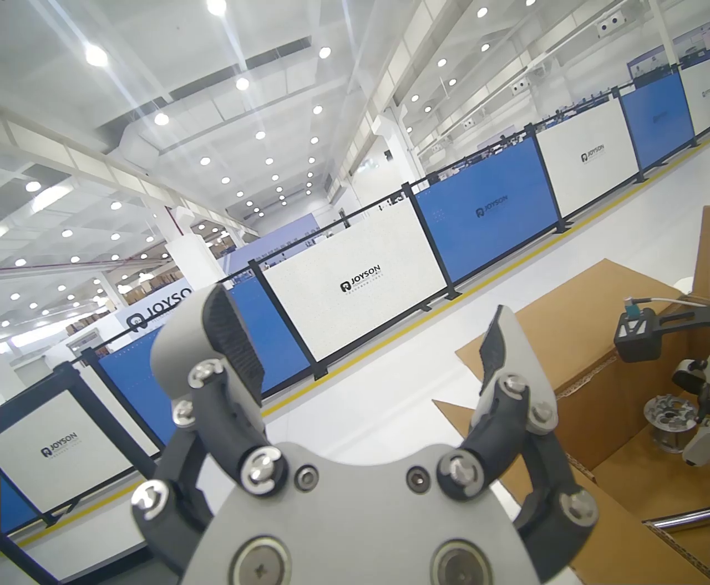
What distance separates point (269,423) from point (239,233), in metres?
From point (269,423) to point (239,233) it is 11.892 metres.
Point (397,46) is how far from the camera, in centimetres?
Point (397,46) appears at a camera distance of 841.6 centimetres.
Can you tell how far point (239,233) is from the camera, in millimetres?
Point (239,233) is at a depth of 12197 millimetres.
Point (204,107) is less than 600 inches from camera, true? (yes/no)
yes
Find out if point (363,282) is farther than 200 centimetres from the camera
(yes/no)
yes
